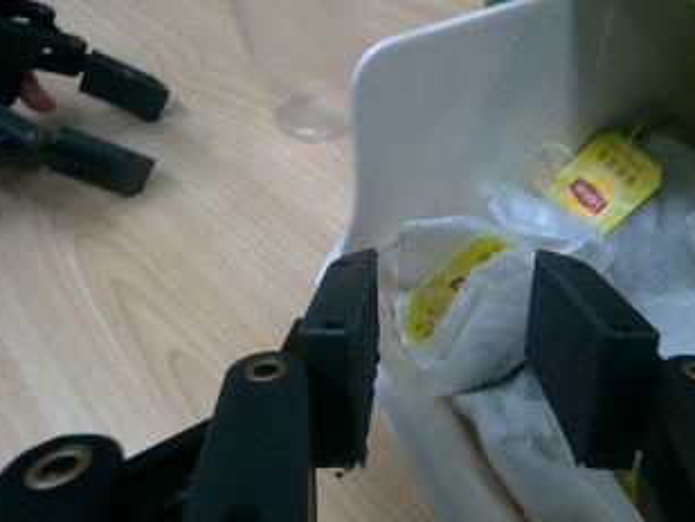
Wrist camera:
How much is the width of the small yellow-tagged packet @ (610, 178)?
28mm
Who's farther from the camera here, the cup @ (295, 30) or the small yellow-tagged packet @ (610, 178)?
The cup is more distant.
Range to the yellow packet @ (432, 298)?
Around 145mm.
